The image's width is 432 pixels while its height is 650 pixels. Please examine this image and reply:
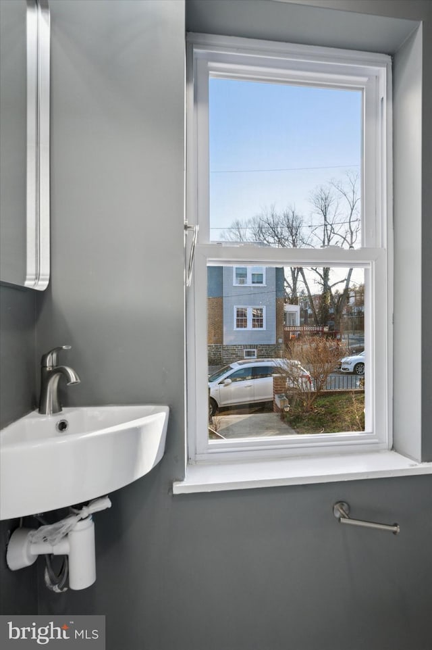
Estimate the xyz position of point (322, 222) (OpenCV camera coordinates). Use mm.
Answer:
(383, -368, 1366)

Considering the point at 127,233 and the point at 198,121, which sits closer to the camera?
the point at 127,233

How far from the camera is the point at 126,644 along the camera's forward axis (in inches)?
42.0

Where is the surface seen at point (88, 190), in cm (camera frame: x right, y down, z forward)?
(-35, -37, 104)

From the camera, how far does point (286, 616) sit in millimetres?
1144

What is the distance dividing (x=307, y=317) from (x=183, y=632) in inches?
40.4

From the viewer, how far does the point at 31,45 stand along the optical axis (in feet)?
3.20

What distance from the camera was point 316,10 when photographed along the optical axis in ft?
3.80

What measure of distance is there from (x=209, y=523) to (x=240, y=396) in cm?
40

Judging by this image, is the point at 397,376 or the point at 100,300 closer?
the point at 100,300

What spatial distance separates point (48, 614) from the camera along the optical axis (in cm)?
104

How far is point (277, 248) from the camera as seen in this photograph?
1293mm

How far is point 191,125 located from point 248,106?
0.75ft

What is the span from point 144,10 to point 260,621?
1.79 m

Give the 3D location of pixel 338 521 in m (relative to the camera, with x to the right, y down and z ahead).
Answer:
(0.38, 0.61, 1.17)

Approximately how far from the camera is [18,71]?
92 cm

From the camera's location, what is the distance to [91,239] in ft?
3.42

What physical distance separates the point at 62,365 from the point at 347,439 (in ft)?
3.21

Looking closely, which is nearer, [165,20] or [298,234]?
[165,20]

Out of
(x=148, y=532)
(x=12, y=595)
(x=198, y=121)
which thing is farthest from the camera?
(x=198, y=121)

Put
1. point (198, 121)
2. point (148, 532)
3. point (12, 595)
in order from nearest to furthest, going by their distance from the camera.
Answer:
point (12, 595) < point (148, 532) < point (198, 121)

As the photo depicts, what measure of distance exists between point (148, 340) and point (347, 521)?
30.9 inches

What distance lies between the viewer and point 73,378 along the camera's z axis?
2.95 ft
